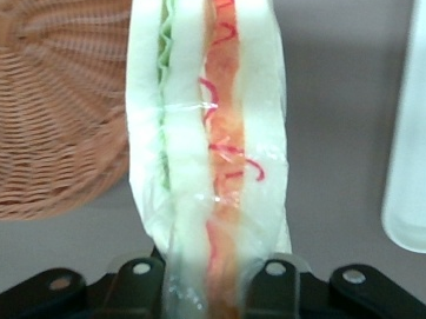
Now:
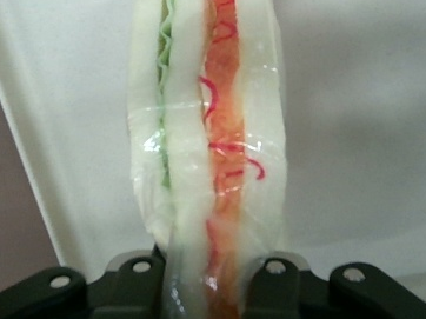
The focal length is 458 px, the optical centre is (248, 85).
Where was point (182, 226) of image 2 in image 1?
moved
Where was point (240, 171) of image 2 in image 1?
moved
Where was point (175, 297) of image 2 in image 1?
moved
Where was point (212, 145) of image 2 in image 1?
moved
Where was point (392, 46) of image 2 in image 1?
out of view
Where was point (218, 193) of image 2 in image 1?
moved
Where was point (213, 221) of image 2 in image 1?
moved
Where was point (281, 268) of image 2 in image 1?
on the gripper
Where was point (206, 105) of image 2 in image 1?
moved
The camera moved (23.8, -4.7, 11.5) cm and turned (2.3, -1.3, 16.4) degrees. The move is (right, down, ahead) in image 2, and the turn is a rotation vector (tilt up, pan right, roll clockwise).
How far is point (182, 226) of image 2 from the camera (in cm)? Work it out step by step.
In image 1: it moved, so can't triangulate
Estimated depth ≈ 12.3 cm
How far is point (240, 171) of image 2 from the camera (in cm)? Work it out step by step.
In image 1: it moved, so can't triangulate
Estimated depth ≈ 12.8 cm
